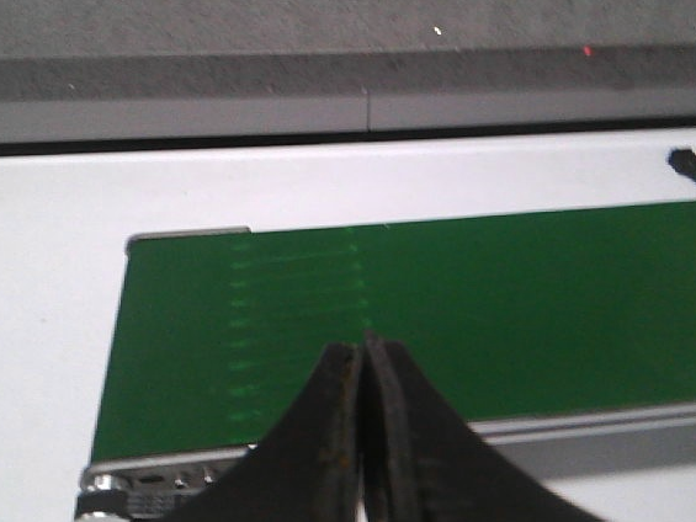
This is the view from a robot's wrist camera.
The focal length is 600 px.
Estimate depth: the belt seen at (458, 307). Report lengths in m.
0.360 metres
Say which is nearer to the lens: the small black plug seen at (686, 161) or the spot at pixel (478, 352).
the spot at pixel (478, 352)
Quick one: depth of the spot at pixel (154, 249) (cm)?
38.9 centimetres
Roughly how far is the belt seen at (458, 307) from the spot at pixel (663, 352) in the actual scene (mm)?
114 millimetres
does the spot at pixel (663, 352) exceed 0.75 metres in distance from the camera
no
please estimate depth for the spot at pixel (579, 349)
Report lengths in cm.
33.8 centimetres
